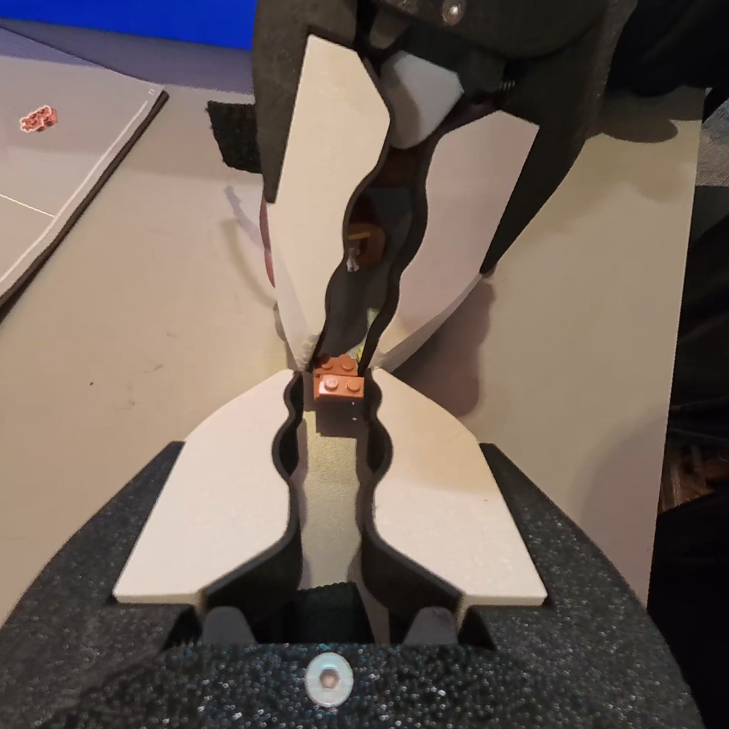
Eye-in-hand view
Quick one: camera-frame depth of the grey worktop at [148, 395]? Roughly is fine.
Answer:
16 centimetres.
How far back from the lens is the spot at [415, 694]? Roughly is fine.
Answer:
4 centimetres.
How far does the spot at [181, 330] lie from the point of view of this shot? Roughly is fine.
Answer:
18 centimetres.
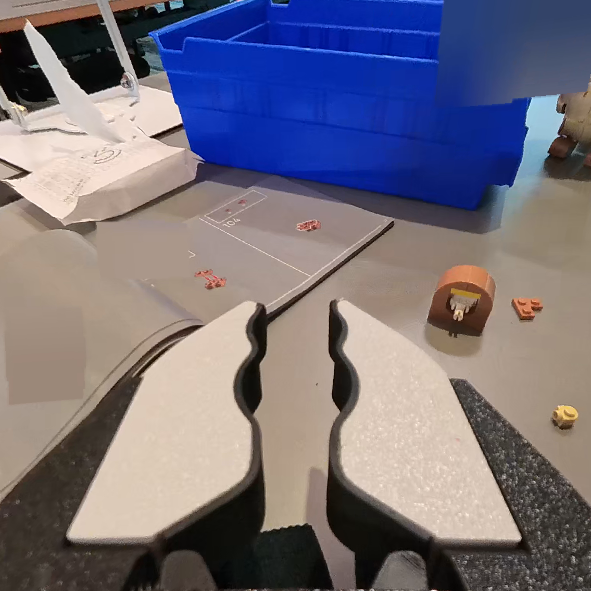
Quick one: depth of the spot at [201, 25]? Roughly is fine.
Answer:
41 centimetres.
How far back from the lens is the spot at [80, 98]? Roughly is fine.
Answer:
39 centimetres.
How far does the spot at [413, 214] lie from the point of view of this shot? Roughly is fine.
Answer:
34 centimetres.
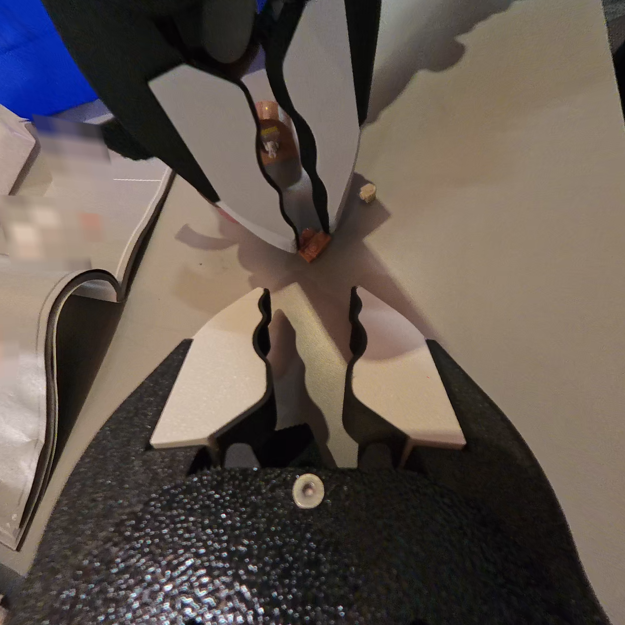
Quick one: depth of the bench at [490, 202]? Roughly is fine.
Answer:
15 centimetres.
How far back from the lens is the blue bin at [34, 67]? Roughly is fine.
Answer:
23 centimetres.
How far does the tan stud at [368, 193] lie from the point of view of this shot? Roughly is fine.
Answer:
16 centimetres.
